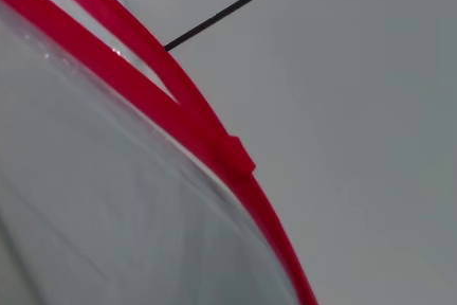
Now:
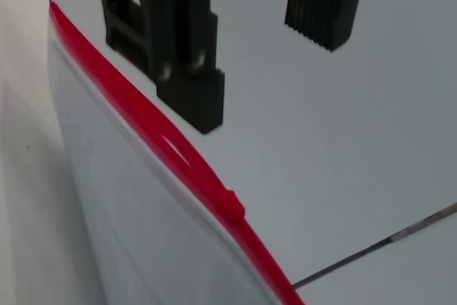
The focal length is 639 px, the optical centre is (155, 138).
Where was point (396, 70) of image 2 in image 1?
out of view
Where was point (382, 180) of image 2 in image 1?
out of view
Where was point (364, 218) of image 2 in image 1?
out of view
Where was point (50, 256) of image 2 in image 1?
out of view
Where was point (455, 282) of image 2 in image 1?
out of view
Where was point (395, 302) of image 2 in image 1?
[324, 31]
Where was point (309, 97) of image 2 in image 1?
out of view
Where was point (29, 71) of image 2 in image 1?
out of view
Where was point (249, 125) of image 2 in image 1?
out of view
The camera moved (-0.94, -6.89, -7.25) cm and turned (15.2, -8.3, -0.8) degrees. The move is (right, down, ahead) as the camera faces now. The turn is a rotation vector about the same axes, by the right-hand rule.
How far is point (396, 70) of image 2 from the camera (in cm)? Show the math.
Match in image 1: out of view, so can't triangulate
Depth ≈ 37.7 cm
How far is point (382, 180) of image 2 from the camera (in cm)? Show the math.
Match in image 1: out of view, so can't triangulate
Depth ≈ 39.6 cm
